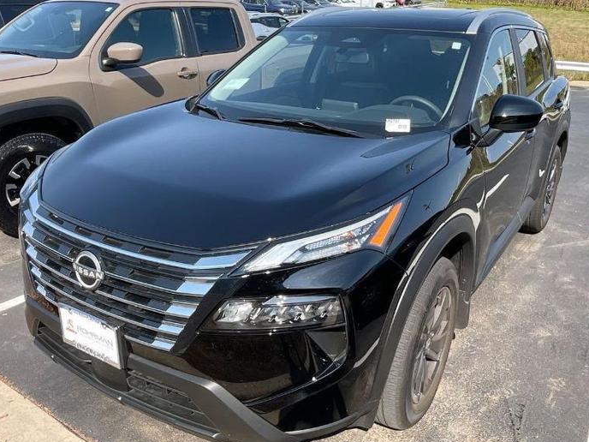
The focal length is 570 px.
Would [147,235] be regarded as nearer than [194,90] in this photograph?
Yes

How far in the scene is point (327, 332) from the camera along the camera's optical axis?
6.27 feet

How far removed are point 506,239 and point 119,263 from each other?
2.52m

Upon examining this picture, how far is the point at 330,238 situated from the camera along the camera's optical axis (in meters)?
1.98

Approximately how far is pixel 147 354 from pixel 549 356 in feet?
7.72

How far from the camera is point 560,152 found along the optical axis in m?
5.09

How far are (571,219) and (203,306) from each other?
4.65 meters

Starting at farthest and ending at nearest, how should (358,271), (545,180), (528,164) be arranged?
(545,180) > (528,164) > (358,271)

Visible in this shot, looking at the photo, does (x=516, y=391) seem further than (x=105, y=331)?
Yes

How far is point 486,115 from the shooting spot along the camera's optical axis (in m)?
2.98

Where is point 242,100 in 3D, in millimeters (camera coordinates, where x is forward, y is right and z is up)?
(3293, -297, 692)

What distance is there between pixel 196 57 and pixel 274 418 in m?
4.66

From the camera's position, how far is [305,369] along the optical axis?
6.32 ft

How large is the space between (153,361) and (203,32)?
15.6ft

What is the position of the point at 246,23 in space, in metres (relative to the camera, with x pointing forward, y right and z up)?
(6.56, -0.54, 2.26)

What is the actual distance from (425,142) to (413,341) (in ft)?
2.93

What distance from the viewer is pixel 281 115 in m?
2.99

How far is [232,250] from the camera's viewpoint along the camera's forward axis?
1.92 m

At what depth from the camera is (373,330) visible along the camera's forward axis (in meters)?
2.00

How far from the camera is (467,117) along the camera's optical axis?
2.78 meters

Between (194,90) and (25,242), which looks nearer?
(25,242)

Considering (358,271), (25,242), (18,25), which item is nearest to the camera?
(358,271)

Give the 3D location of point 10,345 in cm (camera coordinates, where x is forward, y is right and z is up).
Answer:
(330, -162, -71)
